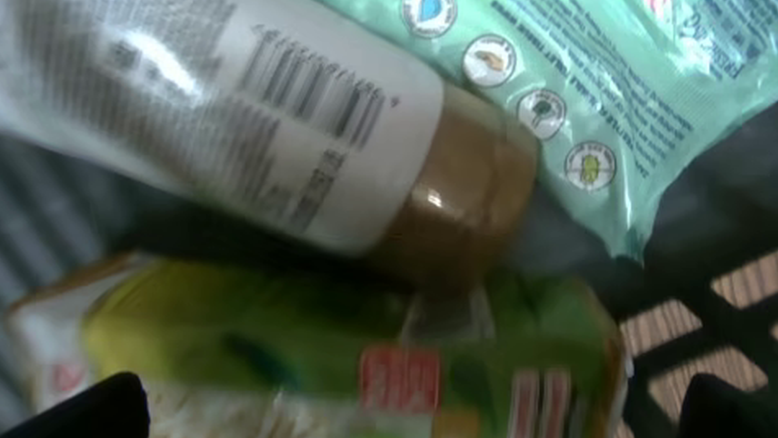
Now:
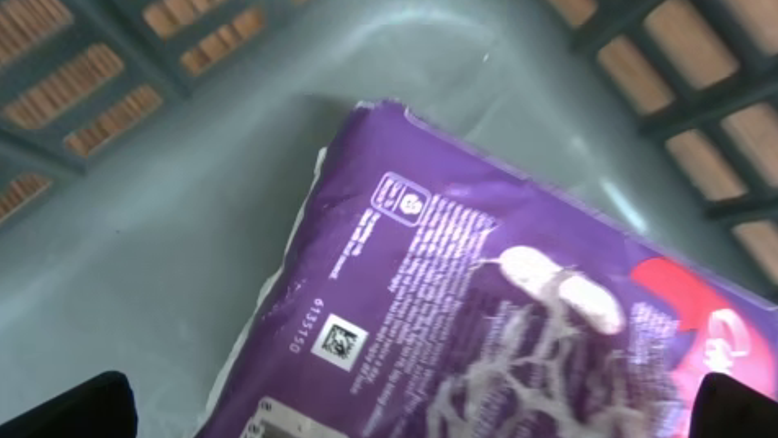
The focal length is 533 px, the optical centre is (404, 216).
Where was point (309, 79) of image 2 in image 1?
out of view
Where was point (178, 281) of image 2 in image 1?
out of view
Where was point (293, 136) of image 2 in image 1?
out of view
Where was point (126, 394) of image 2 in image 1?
on the gripper
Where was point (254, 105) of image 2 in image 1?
out of view
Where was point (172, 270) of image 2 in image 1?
out of view
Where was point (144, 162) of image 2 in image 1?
out of view
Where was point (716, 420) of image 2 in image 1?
on the gripper
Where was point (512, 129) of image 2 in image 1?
out of view
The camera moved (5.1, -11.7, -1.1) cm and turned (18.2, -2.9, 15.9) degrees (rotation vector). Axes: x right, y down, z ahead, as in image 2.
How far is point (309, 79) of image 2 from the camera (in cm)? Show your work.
Match in image 1: out of view, so can't triangulate
Estimated depth ≈ 17.8 cm
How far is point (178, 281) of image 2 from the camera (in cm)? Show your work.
Match in image 1: out of view, so can't triangulate
Estimated depth ≈ 16.8 cm
